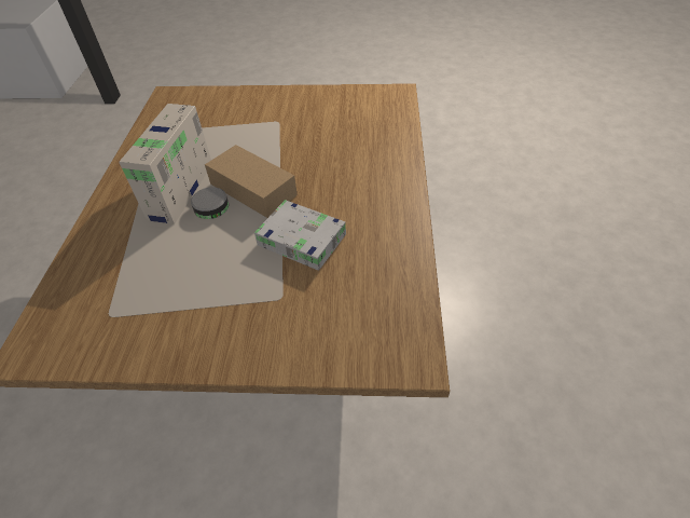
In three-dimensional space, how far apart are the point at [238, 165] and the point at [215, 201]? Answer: About 11.2 cm
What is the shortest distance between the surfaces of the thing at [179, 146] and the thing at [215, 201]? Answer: About 2.4 cm
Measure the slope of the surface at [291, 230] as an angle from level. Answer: About 0 deg
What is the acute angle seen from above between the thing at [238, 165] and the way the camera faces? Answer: About 48 deg
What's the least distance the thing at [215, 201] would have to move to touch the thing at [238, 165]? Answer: About 1.6 cm
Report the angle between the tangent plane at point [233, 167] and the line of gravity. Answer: About 90 deg
